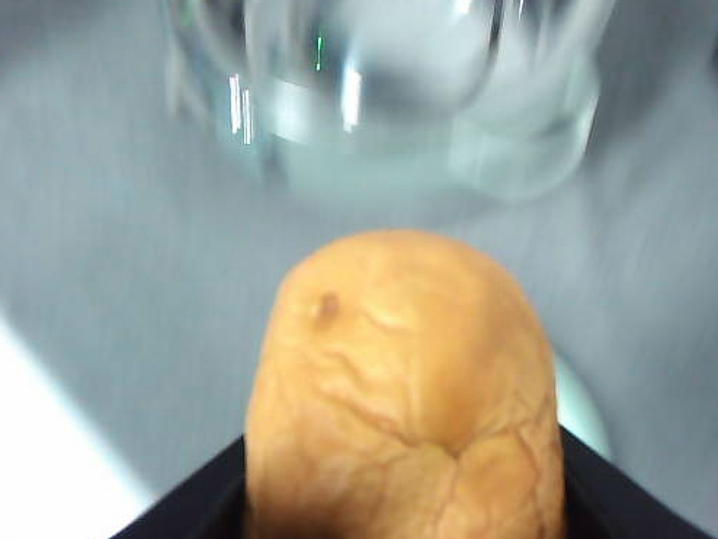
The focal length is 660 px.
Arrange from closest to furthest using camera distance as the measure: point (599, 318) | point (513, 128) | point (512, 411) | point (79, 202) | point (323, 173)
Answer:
point (512, 411) → point (513, 128) → point (323, 173) → point (599, 318) → point (79, 202)

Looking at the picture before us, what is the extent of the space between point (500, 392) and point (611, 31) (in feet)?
1.45

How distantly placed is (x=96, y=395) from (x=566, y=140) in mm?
325

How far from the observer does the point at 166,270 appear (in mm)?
446

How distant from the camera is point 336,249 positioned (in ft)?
0.36

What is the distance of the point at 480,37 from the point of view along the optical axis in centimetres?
43.2

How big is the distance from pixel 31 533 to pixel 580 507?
0.42 meters

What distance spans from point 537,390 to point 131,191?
0.41 m

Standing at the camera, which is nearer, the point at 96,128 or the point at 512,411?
the point at 512,411

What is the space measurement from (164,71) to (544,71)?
286 millimetres

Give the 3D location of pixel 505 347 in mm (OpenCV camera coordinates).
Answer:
(21, 11, 95)

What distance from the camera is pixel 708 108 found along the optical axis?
1.437 feet

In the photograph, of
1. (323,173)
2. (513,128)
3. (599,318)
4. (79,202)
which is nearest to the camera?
(513,128)

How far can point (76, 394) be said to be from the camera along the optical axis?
0.43m

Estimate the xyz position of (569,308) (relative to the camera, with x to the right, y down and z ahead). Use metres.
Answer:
(0.135, 0.025, 0.415)

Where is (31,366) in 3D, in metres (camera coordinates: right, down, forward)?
(-0.210, 0.063, 0.440)

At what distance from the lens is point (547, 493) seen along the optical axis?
0.291 feet

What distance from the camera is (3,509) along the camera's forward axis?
421mm

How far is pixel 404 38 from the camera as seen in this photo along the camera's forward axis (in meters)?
0.43

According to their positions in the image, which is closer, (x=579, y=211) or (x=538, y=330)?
(x=538, y=330)

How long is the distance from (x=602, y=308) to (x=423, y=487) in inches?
14.19

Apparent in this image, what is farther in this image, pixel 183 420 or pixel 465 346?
pixel 183 420

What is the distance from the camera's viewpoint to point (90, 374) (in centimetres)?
43.5
